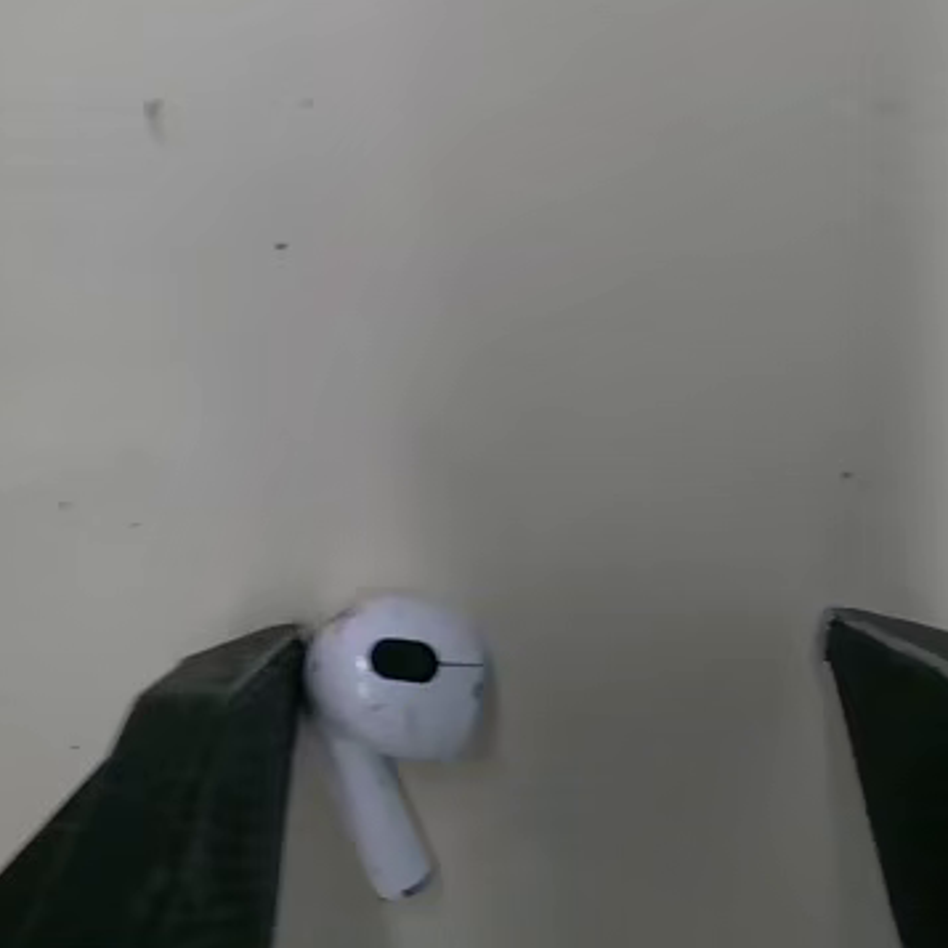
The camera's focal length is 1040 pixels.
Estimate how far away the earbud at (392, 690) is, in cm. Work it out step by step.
True span ≈ 2.4 cm
Opposite edges: (351, 830), (419, 598)
Apparent span = √((419 − 351)² + (830 − 598)²) = 242 px
Distance = focal length × true span / apparent span = 1040 × 2.4 / 242 = 10.3 cm
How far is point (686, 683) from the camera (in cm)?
10.5
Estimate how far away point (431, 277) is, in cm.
9.7
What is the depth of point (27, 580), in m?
0.099
